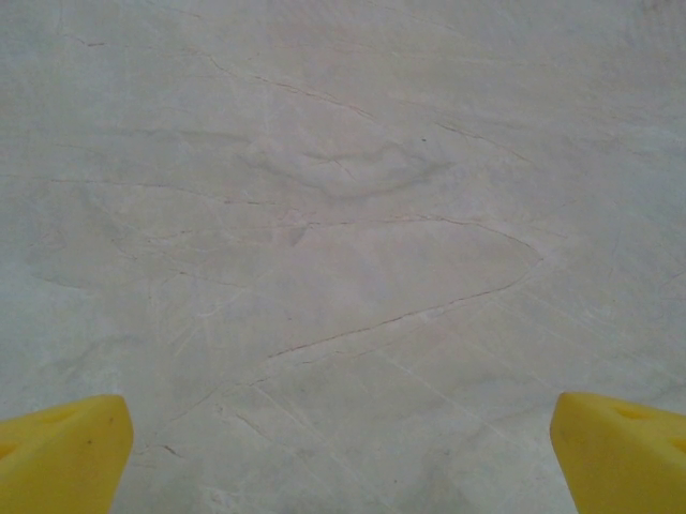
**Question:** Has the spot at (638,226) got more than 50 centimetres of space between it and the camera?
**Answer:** No.

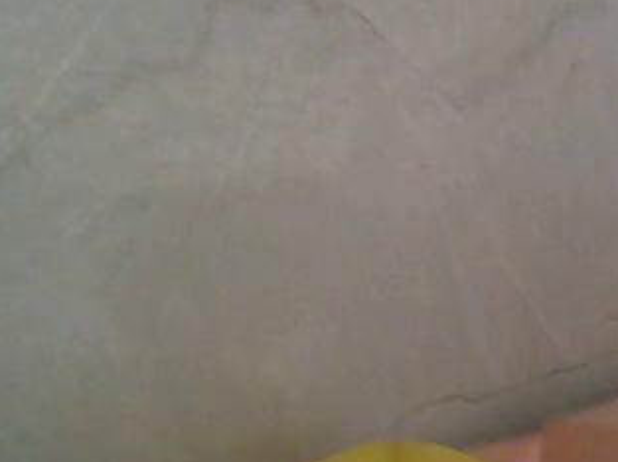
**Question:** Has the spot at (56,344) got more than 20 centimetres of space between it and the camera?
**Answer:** No.

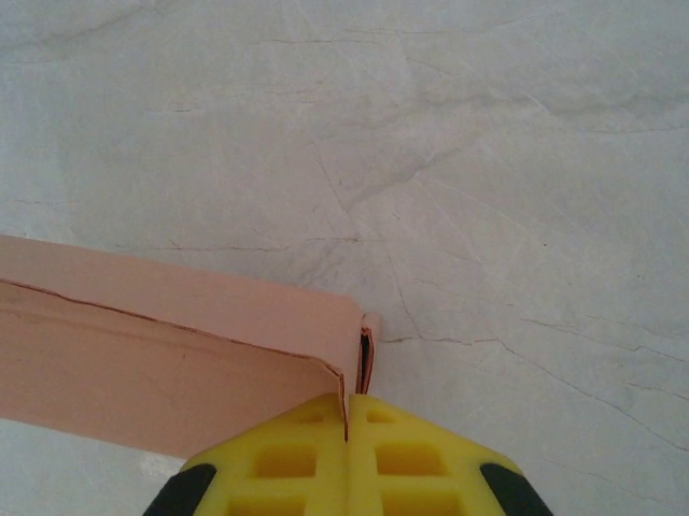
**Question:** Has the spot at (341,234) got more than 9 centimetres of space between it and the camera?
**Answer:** Yes.

